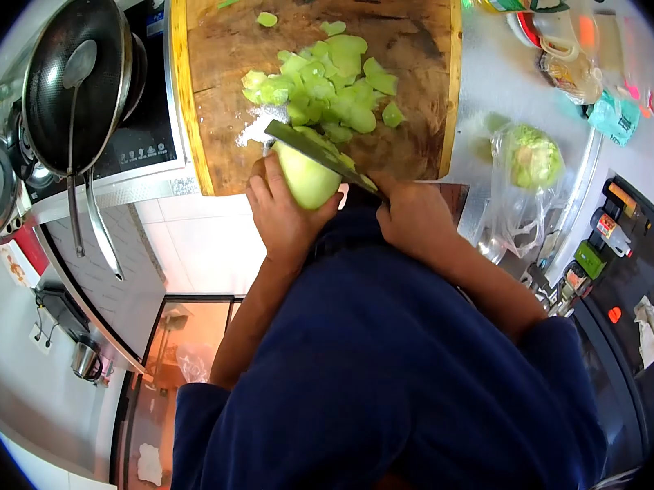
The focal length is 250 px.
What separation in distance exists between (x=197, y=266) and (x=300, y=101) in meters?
1.729

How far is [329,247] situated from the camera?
367 mm

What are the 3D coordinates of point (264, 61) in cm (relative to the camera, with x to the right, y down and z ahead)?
(-10.0, -28.4, 30.5)

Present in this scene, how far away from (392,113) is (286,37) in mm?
220

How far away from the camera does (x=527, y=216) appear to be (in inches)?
14.41

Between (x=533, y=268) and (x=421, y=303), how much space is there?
34.01 inches

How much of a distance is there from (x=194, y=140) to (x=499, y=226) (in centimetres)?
60.7

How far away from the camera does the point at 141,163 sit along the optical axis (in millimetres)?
398

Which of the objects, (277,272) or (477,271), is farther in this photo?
(277,272)

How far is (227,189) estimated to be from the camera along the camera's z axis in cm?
43.4

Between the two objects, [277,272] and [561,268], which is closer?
[277,272]

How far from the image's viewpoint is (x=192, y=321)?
6.319ft

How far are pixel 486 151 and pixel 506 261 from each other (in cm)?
57.0

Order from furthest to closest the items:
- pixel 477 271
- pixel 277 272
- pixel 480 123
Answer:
pixel 480 123, pixel 277 272, pixel 477 271

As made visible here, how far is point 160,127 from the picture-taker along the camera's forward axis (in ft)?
1.190

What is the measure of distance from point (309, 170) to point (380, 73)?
20.2cm

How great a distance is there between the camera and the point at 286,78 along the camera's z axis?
321 millimetres

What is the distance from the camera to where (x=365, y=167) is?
436mm

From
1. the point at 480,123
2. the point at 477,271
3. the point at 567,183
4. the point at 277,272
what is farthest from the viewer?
the point at 567,183

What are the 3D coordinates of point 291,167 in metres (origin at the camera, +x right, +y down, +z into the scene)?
(-0.047, -0.102, 0.321)

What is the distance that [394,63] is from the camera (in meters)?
0.319

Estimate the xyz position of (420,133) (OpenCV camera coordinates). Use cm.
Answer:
(16.9, -20.2, 40.0)

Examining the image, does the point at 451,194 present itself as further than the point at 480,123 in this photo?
Yes
